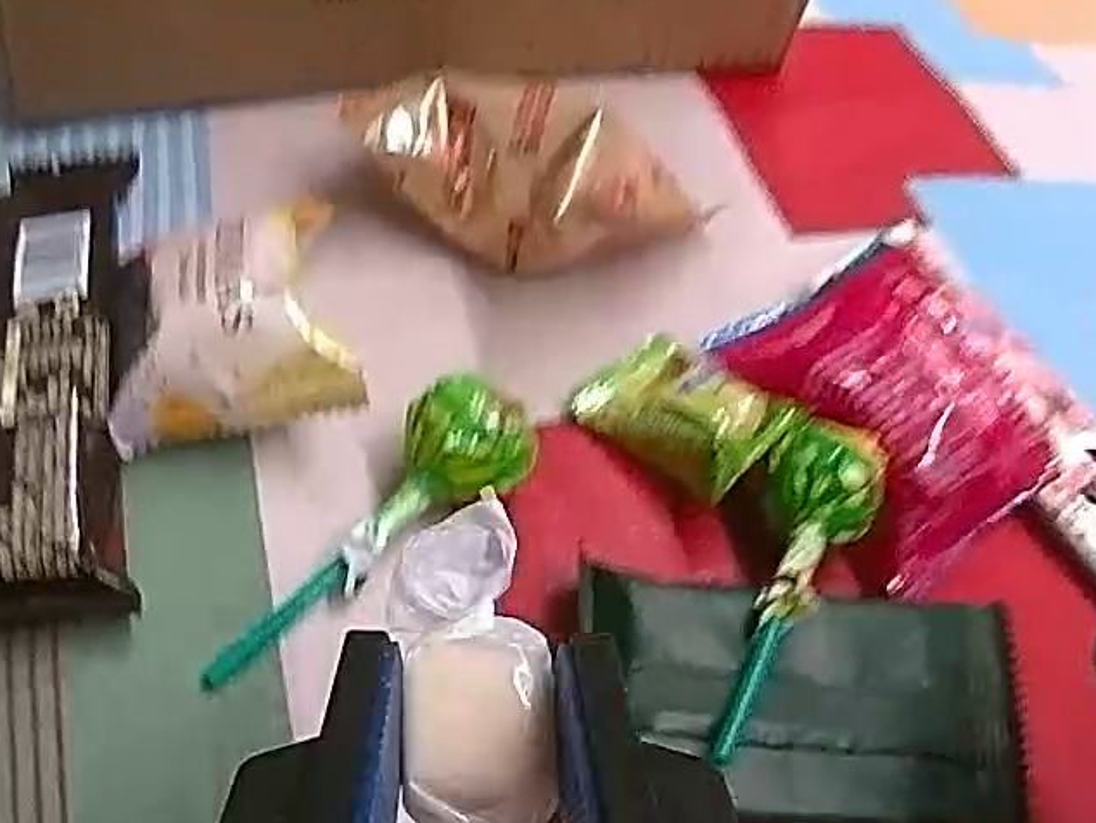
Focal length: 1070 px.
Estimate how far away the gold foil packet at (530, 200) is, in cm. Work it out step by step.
Actual size ≈ 4.6 cm
Opposite edges: (497, 76), (550, 270)
Apparent size = √((550 − 497)² + (270 − 76)²) = 201 px
Distance = focal length × actual size ÷ apparent size = 1070 × 4.6 ÷ 201 = 24.5 cm
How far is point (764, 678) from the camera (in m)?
0.177
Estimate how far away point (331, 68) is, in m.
0.280
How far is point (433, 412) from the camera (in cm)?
19.9
